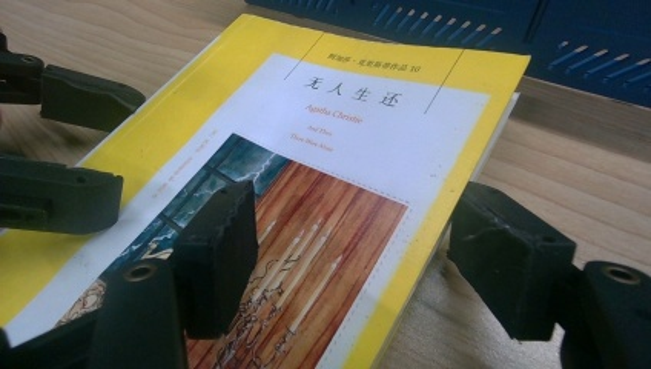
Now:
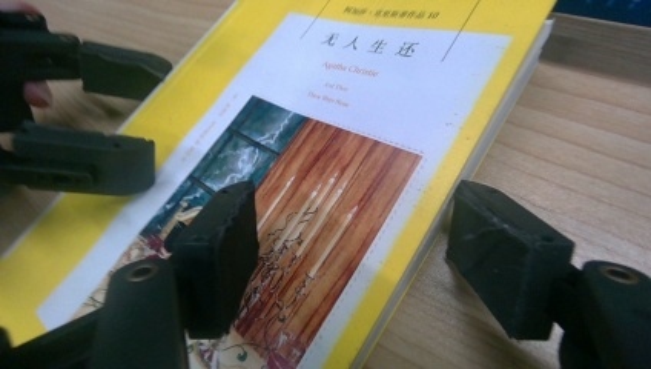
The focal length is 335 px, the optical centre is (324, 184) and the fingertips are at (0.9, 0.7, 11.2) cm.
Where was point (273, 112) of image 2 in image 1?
[254, 152]
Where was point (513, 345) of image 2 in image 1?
out of view
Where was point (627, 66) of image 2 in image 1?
[584, 129]
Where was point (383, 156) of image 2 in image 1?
[368, 204]
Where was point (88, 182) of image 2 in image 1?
[41, 218]
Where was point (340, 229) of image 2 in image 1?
[323, 280]
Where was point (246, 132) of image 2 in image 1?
[225, 171]
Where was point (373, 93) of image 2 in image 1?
[358, 139]
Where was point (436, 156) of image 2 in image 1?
[422, 207]
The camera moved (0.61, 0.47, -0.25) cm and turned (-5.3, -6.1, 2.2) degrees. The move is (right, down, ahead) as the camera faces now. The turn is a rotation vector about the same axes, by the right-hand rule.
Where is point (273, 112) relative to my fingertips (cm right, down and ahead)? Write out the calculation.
In image 1: (254, 152)
Lens distortion: small
With the camera's turn undone = (254, 152) rotated by (5.3, 6.1, -2.2) degrees = (288, 123)
Shift in x = 288 - 273 = 15 px
Pixels from centre = 288 - 324 = -36 px
Depth = (focal length * move right - pixels from centre * move ahead) / shift = (335 * 0.61 - (-36) * (-0.25)) / 15 = (204.35 - 9) / 15 = 195.35 / 15 = 13.0 cm
Right of the camera = (x - centre x) * depth / focal length = (273 - 324) * 13.0 / 335 = -2.0 cm
Down from the camera = (y - centre y) * depth / focal length = (112 - 184) * 13.0 / 335 = -2.8 cm
From the fingertips = (right, down, depth) - fingertips = (-2.0, -2.8, 13.0) - (0.9, 0.7, 11.2) = (-2.9, -3.5, 1.8) cm
If I closed now, would that point be between the fingertips? no
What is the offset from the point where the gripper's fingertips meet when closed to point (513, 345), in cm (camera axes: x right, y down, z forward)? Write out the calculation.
In image 1: out of view, so can't triangulate
Estimated depth ≈ 9.3 cm
Right of the camera = (x - centre x) * depth / focal length = (513 - 324) * 9.3 / 335 = 5.2 cm
Down from the camera = (y - centre y) * depth / focal length = (345 - 184) * 9.3 / 335 = 4.5 cm
From the fingertips = (right, down, depth) - fingertips = (5.2, 4.5, 9.3) - (0.9, 0.7, 11.2) = (4.3, 3.8, -1.9) cm
If I closed now, would that point be between the fingertips? no
